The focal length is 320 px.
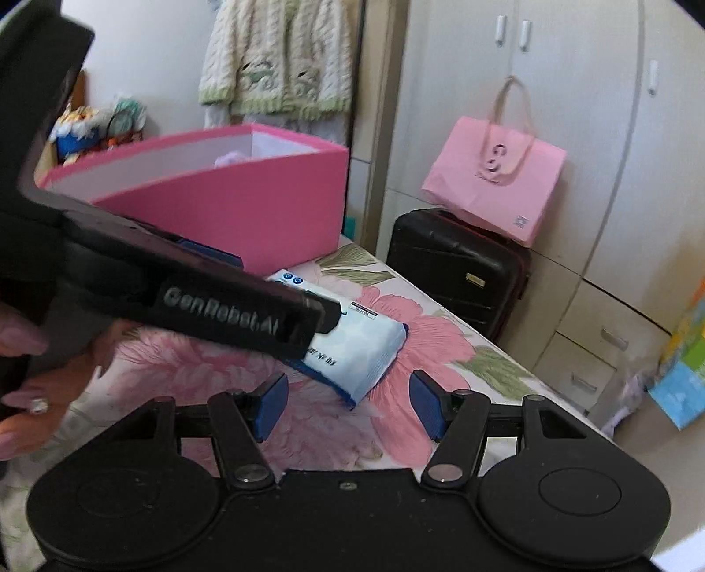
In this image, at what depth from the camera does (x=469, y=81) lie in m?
0.716

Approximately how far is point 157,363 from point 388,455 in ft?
0.548

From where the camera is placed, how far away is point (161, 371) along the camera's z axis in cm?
19.7

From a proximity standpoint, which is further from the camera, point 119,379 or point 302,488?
point 119,379

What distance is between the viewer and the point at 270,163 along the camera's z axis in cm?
23.3

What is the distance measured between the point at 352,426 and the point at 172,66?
172.7cm

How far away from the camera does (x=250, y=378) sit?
0.668 feet

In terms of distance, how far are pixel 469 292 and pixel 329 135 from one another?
0.882m

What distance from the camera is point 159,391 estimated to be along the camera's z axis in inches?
7.22

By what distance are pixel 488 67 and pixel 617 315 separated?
2.484 feet

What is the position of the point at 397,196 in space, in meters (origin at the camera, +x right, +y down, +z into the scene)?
(0.168, -0.368, 1.062)

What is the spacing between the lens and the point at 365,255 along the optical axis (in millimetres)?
344

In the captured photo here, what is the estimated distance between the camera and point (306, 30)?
0.857m

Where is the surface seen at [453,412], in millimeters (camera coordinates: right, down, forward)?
(32, 32, 91)

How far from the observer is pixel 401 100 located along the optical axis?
89.0cm

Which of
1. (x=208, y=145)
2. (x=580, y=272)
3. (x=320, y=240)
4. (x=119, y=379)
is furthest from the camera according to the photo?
(x=580, y=272)

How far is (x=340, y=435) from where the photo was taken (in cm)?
17.9

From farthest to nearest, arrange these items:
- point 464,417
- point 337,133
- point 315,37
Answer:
1. point 337,133
2. point 315,37
3. point 464,417

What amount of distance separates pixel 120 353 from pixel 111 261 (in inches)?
7.31

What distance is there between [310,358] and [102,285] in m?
0.152

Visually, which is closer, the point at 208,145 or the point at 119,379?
the point at 119,379

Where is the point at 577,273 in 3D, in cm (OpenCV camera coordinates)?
(61.9, -8.6, 72.5)

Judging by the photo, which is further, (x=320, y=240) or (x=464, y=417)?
(x=320, y=240)
